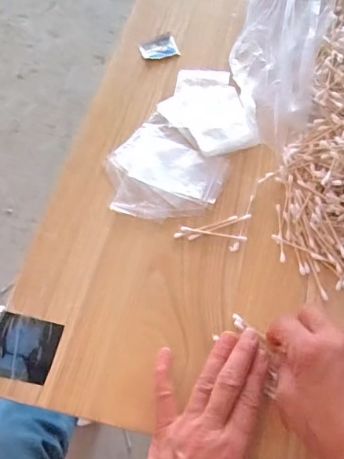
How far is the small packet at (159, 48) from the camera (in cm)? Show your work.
Opposite edges: (141, 56), (176, 42)
Actual span: about 5.2 cm
Span in pixels = sqrt((176 - 141)^2 + (56 - 42)^2) = 38 px
Focal length: about 470 px
Distance from the camera = focal length * actual span / span in pixels = 470 * 5.2 / 38 = 64.3 cm
